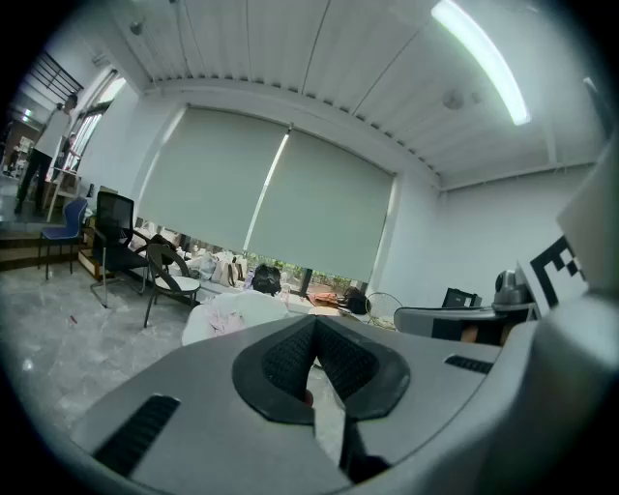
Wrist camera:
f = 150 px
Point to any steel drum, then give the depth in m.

I don't see the steel drum anywhere in the frame.

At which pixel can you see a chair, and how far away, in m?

(242, 310), 1.1 m

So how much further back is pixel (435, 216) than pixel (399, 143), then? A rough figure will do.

approximately 0.3 m

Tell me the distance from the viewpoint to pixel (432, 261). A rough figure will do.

approximately 2.0 m

